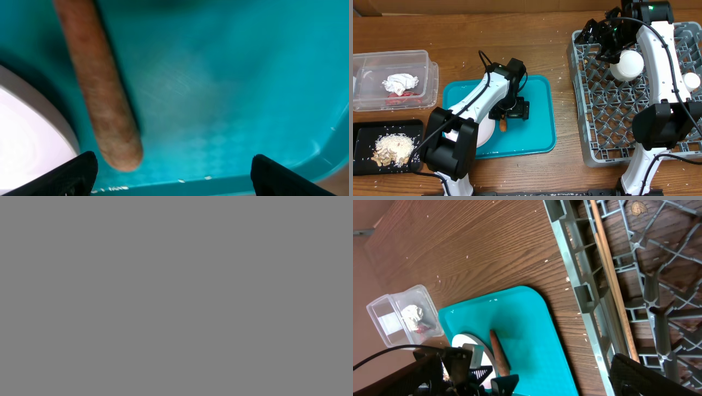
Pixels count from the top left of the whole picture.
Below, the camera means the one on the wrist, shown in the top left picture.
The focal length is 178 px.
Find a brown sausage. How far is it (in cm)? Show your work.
Position in the image: (103, 93)
Endpoints: (80, 89), (118, 77)
Size in pixels = sqrt((118 - 80)**2 + (89 - 77)**2) = 40 px
True size ~ 2.1 cm
Distance = focal length * true size / size in pixels = 178 * 2.1 / 40 = 9.3 cm
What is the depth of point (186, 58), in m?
0.11
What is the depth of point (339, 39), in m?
0.10
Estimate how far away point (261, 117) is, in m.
0.14
